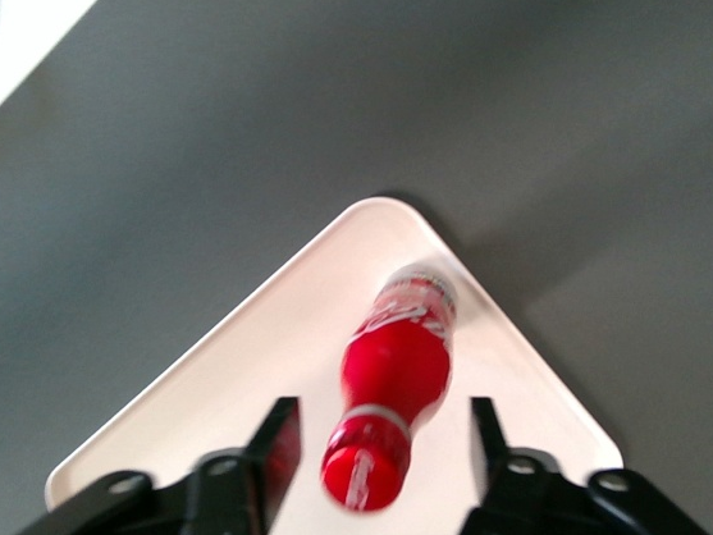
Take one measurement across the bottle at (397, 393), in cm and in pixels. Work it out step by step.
Actual size ≈ 4.0 cm
Edge pixels: (340, 382), (439, 402)
Size in pixels = √((439 − 340)² + (402 − 382)²) = 101 px
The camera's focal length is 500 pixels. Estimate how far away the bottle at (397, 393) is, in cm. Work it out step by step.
Distance from the camera = focal length × actual size / size in pixels = 500 × 4.0 / 101 = 19.8 cm
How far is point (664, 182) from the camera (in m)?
0.30
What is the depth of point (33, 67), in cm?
32.1
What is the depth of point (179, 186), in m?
0.33
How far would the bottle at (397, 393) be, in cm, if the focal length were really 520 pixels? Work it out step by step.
Distance from the camera = focal length × actual size / size in pixels = 520 × 4.0 / 101 = 20.6 cm
